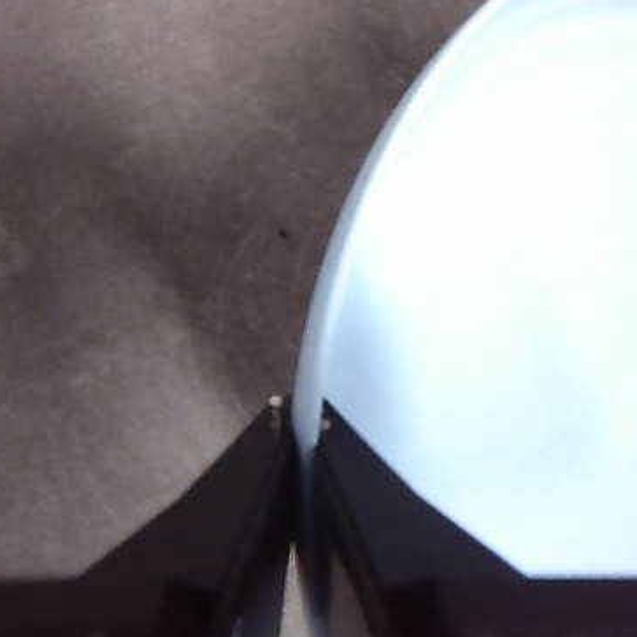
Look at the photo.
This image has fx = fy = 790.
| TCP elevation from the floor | 15.3 centimetres |
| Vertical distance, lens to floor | 28.7 centimetres |
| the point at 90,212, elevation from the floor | 0.0 centimetres |
